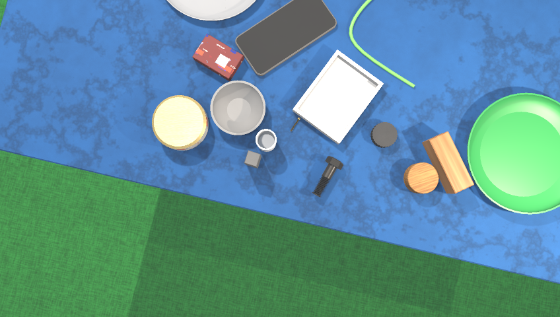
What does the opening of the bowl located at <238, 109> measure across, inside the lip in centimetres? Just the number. 8.0
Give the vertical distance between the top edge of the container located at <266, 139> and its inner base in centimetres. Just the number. 4.3
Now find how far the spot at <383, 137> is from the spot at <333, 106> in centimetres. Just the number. 9.4
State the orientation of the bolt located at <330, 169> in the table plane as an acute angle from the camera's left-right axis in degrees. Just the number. 60
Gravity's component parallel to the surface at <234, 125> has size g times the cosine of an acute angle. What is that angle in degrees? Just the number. 49
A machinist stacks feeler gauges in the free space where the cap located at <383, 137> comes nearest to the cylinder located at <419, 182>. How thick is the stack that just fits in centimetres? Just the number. 4.5
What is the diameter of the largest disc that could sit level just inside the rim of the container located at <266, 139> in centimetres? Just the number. 2.8
